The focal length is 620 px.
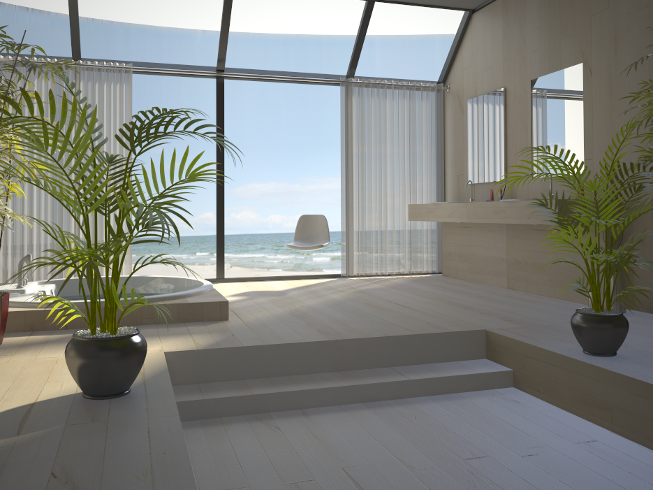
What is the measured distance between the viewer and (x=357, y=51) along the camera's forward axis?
246 inches

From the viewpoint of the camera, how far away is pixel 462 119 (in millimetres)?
6456

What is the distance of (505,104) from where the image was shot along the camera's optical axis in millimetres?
5701

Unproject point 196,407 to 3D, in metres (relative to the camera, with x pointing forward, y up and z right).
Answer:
(2.92, -0.75, -0.60)

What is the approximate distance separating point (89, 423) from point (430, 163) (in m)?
5.20

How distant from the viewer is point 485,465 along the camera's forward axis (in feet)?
7.89

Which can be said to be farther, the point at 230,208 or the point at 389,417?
the point at 230,208

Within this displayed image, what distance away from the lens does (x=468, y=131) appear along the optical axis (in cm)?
631

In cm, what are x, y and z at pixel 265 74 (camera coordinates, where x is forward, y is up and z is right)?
(620, 174, -62)

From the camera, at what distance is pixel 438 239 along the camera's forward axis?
6808 millimetres

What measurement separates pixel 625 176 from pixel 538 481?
9.30ft

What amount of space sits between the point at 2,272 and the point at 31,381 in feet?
11.1

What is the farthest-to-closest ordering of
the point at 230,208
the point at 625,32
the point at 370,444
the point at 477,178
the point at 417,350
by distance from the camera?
the point at 230,208, the point at 477,178, the point at 625,32, the point at 417,350, the point at 370,444

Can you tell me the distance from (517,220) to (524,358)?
1.64m

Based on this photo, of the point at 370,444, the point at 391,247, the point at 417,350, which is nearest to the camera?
the point at 370,444

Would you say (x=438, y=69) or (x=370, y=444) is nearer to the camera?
(x=370, y=444)

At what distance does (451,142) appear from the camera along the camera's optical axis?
22.0 ft

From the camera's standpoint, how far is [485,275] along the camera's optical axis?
5901 mm

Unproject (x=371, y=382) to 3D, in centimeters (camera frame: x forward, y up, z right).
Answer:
(321, -69, 23)

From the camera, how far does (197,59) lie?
15981mm

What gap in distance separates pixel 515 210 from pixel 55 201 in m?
4.00

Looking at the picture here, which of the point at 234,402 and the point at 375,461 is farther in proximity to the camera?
the point at 234,402

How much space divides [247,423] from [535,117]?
3.78 meters
